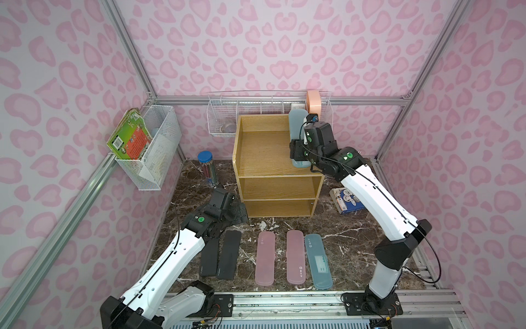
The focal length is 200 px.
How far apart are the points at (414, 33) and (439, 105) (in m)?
0.296
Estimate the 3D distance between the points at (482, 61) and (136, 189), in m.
1.312
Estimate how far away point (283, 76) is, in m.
0.918
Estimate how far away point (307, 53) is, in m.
0.846
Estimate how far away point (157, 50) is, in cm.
82.5
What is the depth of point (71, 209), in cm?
56.4
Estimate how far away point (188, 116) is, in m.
1.060
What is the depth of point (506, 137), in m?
0.605
